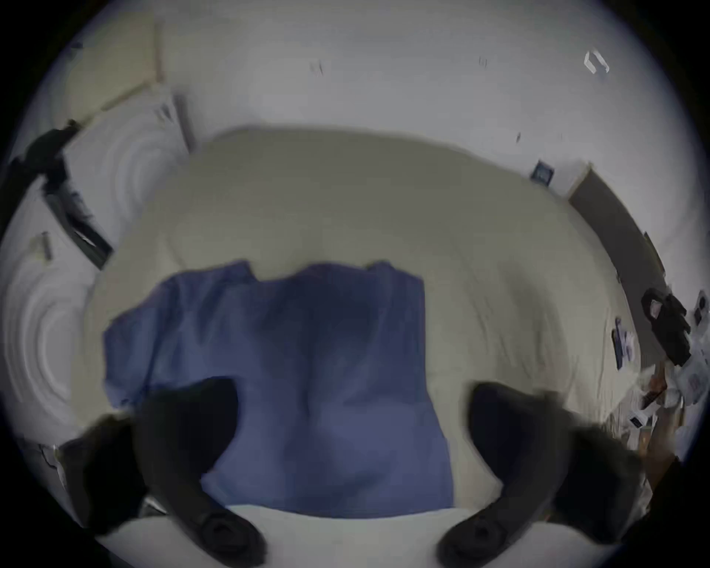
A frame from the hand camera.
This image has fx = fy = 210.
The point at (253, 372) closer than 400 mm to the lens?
yes
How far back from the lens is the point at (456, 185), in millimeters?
482 mm
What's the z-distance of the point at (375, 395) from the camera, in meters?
0.222 m
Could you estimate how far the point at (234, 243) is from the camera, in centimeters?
29.8 cm
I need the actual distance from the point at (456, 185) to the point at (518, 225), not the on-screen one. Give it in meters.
0.212 m
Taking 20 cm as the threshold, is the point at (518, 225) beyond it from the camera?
yes
